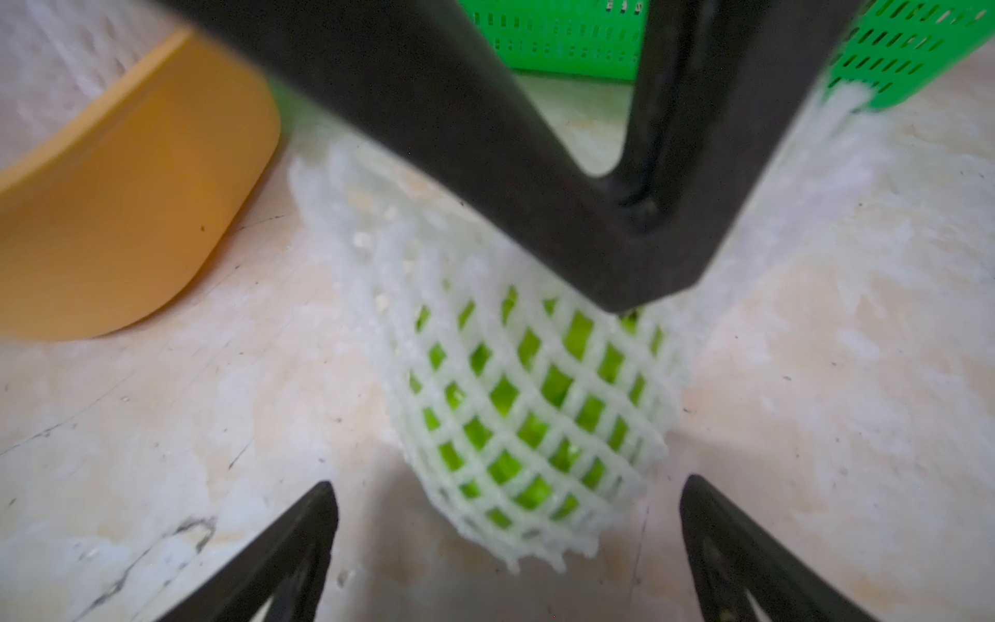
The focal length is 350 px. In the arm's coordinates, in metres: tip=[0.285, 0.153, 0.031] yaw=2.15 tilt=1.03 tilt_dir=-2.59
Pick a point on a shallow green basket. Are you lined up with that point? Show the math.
Shallow green basket: at (907, 42)
Going straight down, the gripper lands at: (500, 510)
Offset right in the picture ≈ 0.204 m
Offset up in the picture ≈ 0.197 m
Picture right, in the arm's axes = (cos(yaw), sin(yaw)) = (cos(2.15), sin(2.15)) = (-0.547, 0.837)
Picture up, in the arm's axes = (-sin(yaw), cos(yaw)) = (-0.837, -0.547)
Move = offset right × picture right + offset up × picture up = 0.204 × (-0.547, 0.837) + 0.197 × (-0.837, -0.547) = (-0.276, 0.063) m
Target = tip + move = (0.285, 0.153) + (-0.276, 0.063) = (0.009, 0.216) m
Length of the move = √((-0.276)² + 0.063²) = 0.283 m
Lined up (within 0.02 m)? 0.283 ≥ 0.02, so no
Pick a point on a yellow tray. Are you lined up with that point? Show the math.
Yellow tray: at (122, 199)
Going straight down, the gripper lands at: (500, 510)
Offset right in the picture ≈ -0.119 m
Offset up in the picture ≈ 0.073 m
Picture right, in the arm's axes = (cos(yaw), sin(yaw)) = (cos(2.15), sin(2.15)) = (-0.547, 0.837)
Picture up, in the arm's axes = (-sin(yaw), cos(yaw)) = (-0.837, -0.547)
Move = offset right × picture right + offset up × picture up = -0.119 × (-0.547, 0.837) + 0.073 × (-0.837, -0.547) = (0.004, -0.140) m
Target = tip + move = (0.285, 0.153) + (0.004, -0.140) = (0.289, 0.013) m
Length of the move = √(0.004² + (-0.140)²) = 0.140 m
Lined up (within 0.02 m)? 0.140 ≥ 0.02, so no
